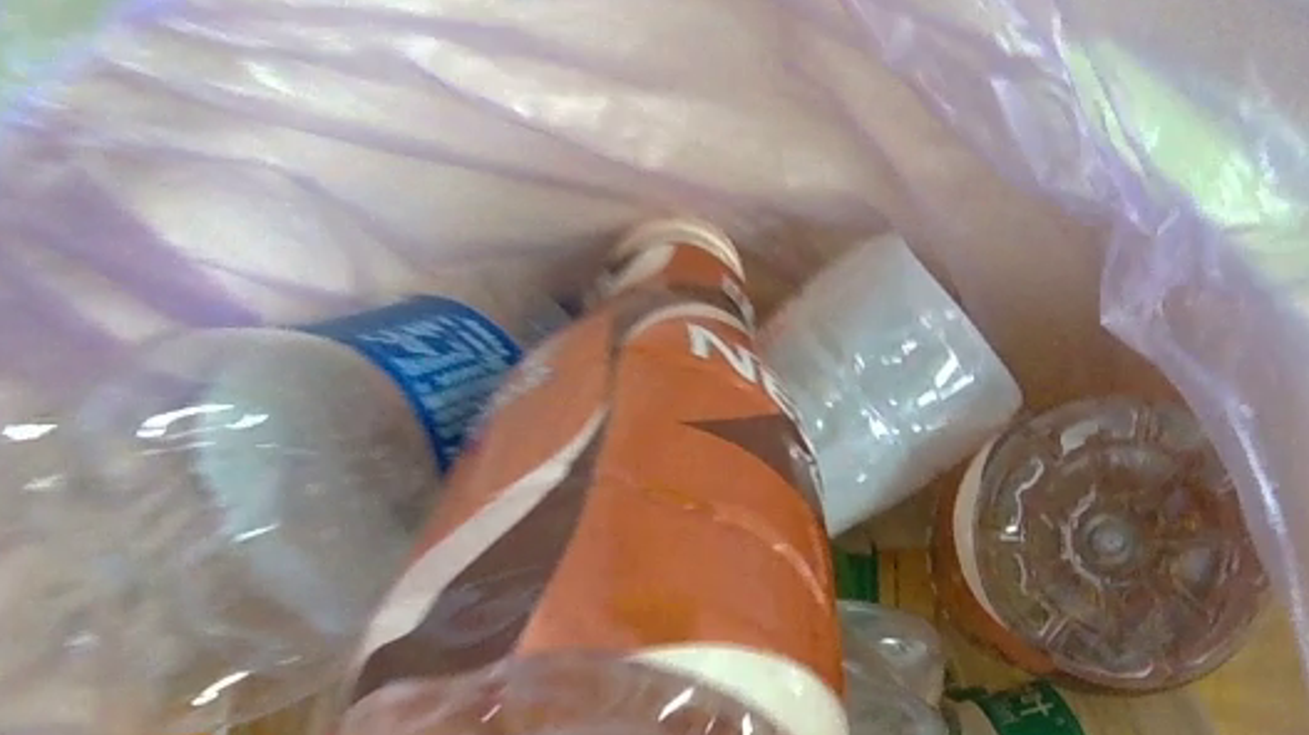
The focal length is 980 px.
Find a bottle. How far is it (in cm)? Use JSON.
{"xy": [1096, 557], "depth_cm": 18.6}
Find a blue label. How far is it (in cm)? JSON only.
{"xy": [445, 356], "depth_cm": 17.7}
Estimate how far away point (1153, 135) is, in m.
0.141
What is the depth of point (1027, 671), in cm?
19.9
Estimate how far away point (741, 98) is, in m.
0.177
